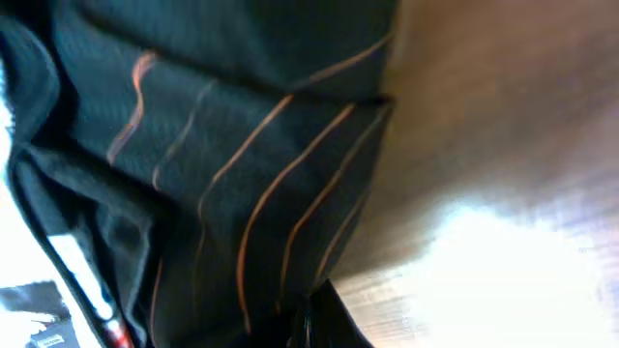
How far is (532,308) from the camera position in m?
0.08

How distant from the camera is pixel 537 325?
3.35 inches

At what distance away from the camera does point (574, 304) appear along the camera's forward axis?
0.08 metres

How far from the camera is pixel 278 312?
0.216 feet
